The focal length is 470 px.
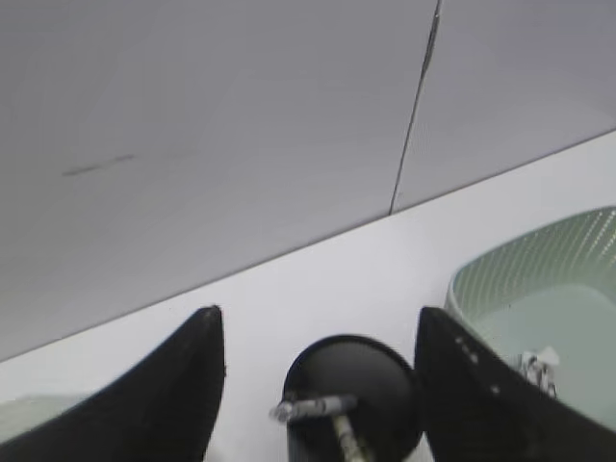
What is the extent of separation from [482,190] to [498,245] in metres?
0.182

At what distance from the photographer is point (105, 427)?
0.226 feet

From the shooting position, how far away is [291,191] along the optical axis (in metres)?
0.397

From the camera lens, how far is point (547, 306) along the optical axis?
420mm

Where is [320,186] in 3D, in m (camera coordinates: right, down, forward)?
(0.010, -0.023, 0.410)

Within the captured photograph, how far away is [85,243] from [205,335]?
27.2cm

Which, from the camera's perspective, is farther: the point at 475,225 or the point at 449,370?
the point at 475,225

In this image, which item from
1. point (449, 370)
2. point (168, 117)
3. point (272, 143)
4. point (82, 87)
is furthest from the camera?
point (272, 143)

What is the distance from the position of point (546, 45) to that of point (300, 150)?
0.798 ft

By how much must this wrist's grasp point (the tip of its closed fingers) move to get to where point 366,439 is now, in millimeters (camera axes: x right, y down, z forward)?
(28, 87, 138)

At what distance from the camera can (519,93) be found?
0.453m

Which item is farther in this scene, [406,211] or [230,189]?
[406,211]

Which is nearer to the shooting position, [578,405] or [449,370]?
[449,370]

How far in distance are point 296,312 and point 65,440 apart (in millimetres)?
353

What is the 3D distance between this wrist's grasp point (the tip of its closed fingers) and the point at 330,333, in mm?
290

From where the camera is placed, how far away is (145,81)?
0.274 meters

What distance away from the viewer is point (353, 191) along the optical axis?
0.437 m

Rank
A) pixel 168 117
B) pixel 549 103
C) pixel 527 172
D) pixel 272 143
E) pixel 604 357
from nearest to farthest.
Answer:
pixel 168 117, pixel 272 143, pixel 604 357, pixel 549 103, pixel 527 172

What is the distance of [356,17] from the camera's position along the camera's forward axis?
0.310m

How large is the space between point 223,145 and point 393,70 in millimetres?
139

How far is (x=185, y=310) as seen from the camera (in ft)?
1.346

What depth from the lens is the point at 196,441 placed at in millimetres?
98

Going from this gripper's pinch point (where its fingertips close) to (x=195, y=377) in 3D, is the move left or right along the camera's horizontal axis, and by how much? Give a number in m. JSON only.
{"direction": "left", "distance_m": 0.025}

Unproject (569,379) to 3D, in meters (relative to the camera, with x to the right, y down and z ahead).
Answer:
(0.205, 0.131, 0.376)

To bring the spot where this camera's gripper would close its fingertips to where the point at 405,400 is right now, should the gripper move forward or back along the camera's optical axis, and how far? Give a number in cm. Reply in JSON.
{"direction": "forward", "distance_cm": 15.2}

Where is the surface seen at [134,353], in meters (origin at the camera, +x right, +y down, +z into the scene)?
(-0.140, 0.113, 0.384)

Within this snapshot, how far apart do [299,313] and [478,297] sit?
150 mm
